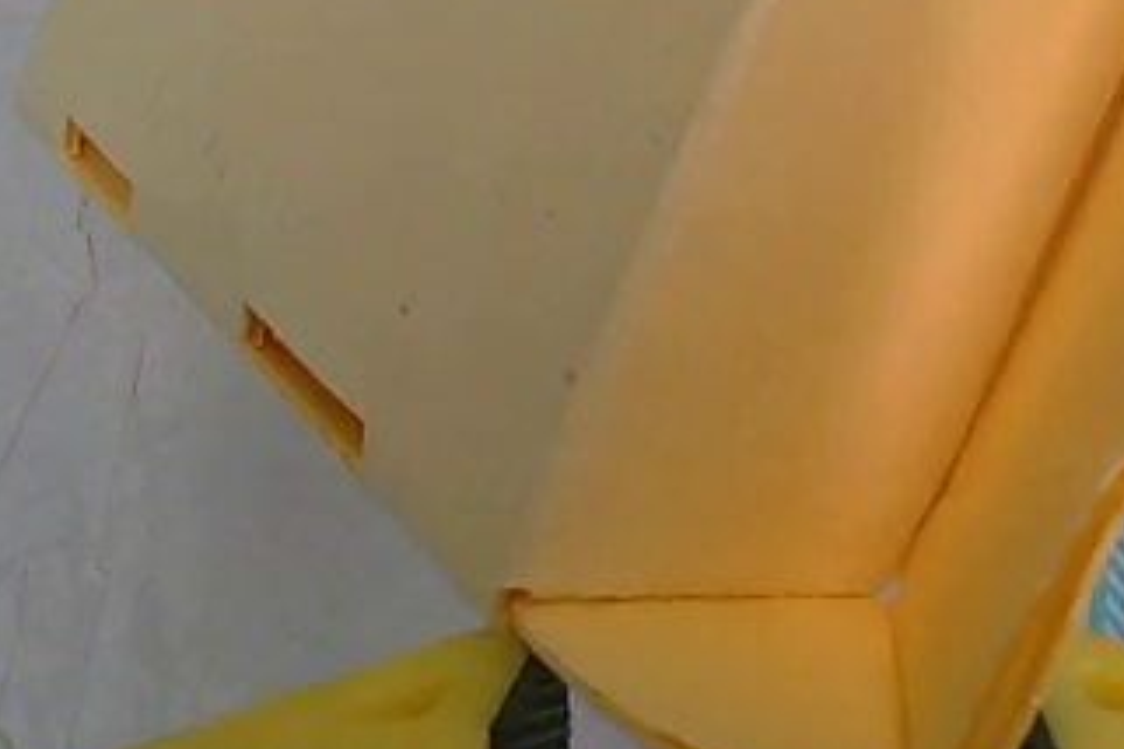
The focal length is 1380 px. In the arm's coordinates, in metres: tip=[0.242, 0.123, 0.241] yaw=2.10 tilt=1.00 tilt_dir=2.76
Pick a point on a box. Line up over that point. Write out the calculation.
Box: pixel (793, 218)
Where the gripper would land: (762, 702)
Offset right in the picture ≈ -0.006 m, after correcting for the viewing angle (in raw pixels, the point is right of the landing spot)
Offset up in the picture ≈ 0.032 m
Picture right, in the arm's axes = (cos(yaw), sin(yaw)) = (cos(2.10), sin(2.10)) = (-0.505, 0.863)
Picture up, in the arm's axes = (-sin(yaw), cos(yaw)) = (-0.863, -0.505)
Move = offset right × picture right + offset up × picture up = -0.006 × (-0.505, 0.863) + 0.032 × (-0.863, -0.505) = (-0.025, -0.021) m
Target = tip + move = (0.242, 0.123) + (-0.025, -0.021) = (0.217, 0.102) m
Length of the move = √((-0.025)² + (-0.021)²) = 0.033 m
Lined up already (within 0.02 m)? 0.033 ≥ 0.02, so no
